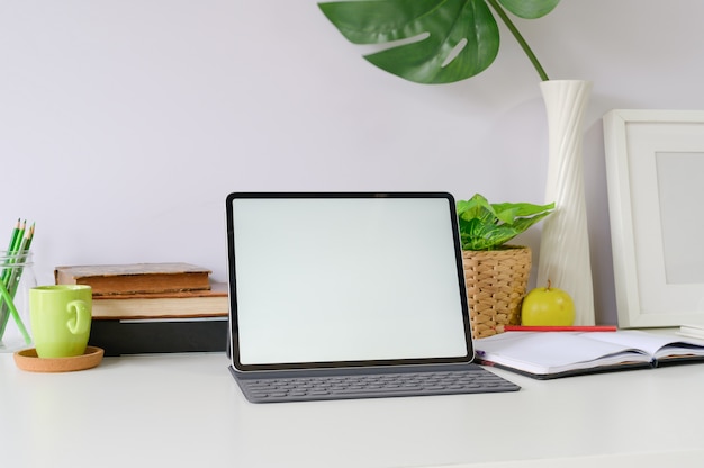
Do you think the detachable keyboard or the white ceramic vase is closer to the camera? The detachable keyboard.
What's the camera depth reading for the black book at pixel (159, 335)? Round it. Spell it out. One hundred forty-five centimetres.
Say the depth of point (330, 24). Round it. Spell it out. One hundred sixty-four centimetres.
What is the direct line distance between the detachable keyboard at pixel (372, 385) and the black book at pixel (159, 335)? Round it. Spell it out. Thirty centimetres.
